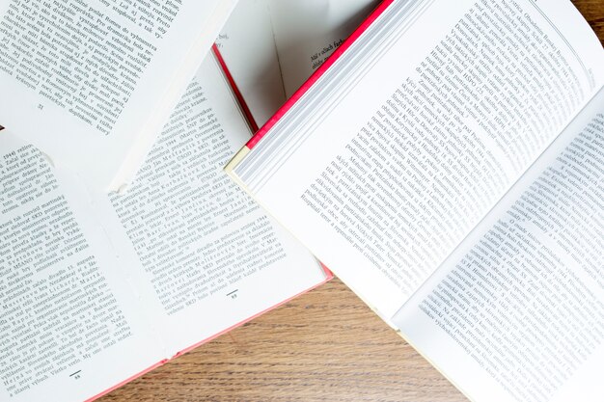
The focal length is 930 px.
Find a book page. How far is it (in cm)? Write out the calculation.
Position in the image: (201, 226)
Edges: (206, 58), (218, 330)
Size in the image = sqrt((218 - 206)^2 + (330 - 58)^2) = 272 px
Real size: about 17.5 cm
Depth = focal length * real size / size in the image = 930 * 17.5 / 272 = 59.8 cm
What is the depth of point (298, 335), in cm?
61.4
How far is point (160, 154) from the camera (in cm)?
59.1
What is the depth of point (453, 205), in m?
0.575
